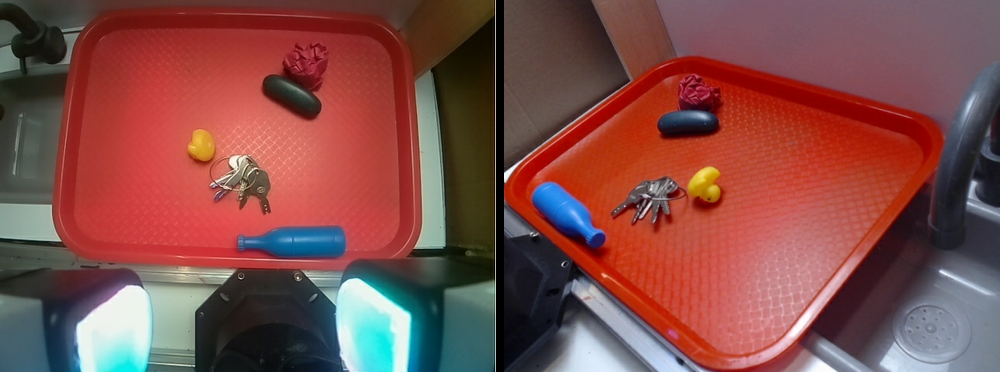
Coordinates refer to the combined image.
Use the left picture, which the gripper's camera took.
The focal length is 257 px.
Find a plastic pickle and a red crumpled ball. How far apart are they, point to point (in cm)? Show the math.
Plastic pickle: pixel (291, 96), depth ≈ 28.3 cm
Red crumpled ball: pixel (306, 65), depth ≈ 27.8 cm
Difference across the image ≈ 3.8 cm
Depth difference = 28.3 − 27.8 = 0.5 cm
Straight-line distance = √(difference across the image² + depth difference²) = √(3.8² + 0.5²) = 3.8 cm
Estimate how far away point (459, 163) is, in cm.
26.5
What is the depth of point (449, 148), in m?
0.280
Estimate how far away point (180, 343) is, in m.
0.278
